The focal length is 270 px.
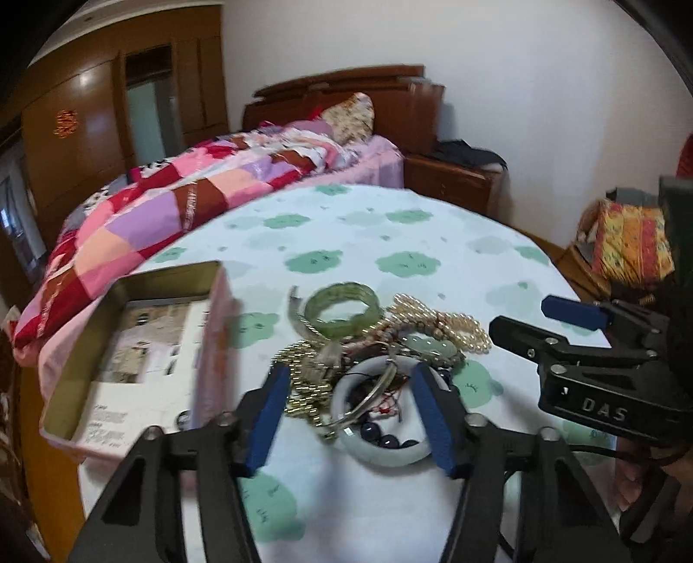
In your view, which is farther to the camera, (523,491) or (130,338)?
(130,338)

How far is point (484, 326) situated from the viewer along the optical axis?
215 mm

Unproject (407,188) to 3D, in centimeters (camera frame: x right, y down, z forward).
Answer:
(34.1, -64.1, 143.9)

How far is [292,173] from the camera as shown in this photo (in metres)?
1.001

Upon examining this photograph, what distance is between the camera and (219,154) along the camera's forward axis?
3.337 ft

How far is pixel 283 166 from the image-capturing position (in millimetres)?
1003

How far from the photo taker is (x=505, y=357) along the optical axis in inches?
7.41

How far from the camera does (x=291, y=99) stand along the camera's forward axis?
5.724 feet

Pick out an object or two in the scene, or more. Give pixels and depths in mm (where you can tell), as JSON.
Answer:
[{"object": "open pink tin", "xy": [130, 346], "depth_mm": 197}, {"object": "pale jade bangle", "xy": [379, 452]}]

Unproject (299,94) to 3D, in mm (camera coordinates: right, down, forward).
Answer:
(-412, -1691, 1701)

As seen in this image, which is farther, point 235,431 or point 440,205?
point 440,205

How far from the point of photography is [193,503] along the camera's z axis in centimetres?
10.5

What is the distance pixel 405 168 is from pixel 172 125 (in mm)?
2937

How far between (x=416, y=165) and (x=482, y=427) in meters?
1.517

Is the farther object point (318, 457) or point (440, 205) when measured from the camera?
point (440, 205)

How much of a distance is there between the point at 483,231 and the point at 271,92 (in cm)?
254.6

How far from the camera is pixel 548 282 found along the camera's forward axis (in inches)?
9.59

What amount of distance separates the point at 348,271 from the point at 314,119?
169.9 cm
